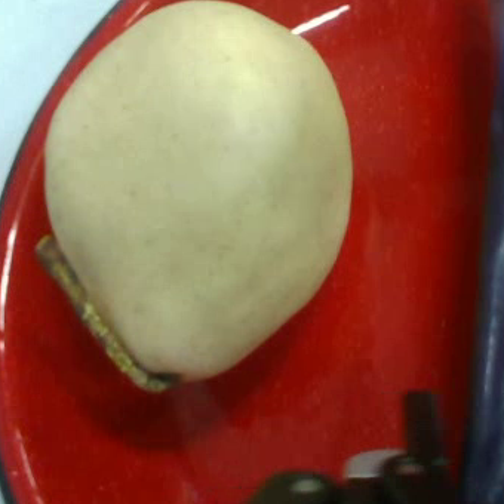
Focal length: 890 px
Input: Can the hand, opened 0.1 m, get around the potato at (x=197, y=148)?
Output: yes
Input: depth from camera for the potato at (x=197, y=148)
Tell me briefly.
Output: From the lens, the potato at (x=197, y=148) is about 0.193 m away.
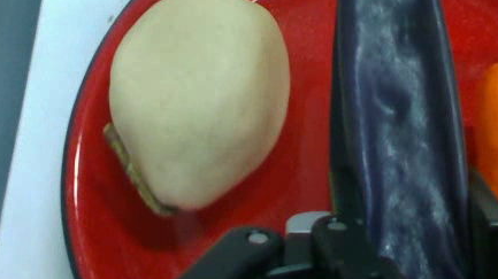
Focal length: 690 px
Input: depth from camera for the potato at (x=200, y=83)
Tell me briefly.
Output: From the lens, the potato at (x=200, y=83) is about 0.256 m away.
